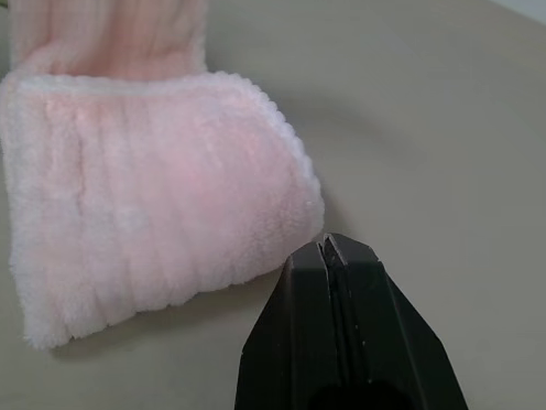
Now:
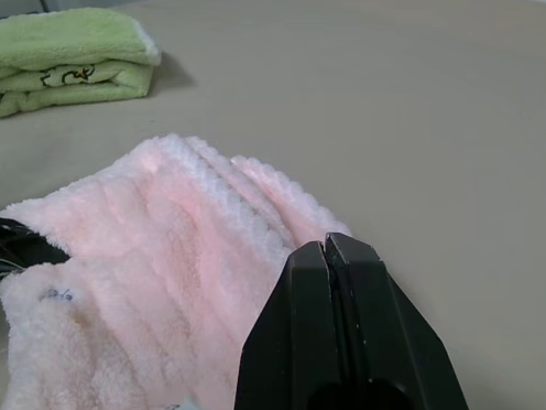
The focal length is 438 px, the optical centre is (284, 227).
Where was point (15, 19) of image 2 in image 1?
out of view
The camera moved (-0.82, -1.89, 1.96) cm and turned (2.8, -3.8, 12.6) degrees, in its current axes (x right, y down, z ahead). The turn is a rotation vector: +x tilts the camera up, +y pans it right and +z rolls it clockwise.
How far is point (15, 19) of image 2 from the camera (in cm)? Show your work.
In image 1: out of view, so can't triangulate
Estimated depth ≈ 40.9 cm
